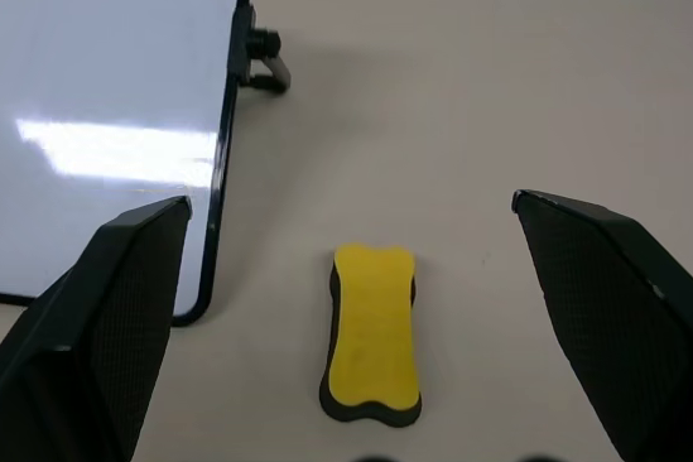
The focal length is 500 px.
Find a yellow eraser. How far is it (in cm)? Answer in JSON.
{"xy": [371, 374], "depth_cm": 19.0}
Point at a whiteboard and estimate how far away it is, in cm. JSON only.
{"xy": [68, 10], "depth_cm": 23.8}
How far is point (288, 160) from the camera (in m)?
0.290
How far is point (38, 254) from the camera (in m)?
0.220
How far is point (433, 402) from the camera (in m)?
0.194
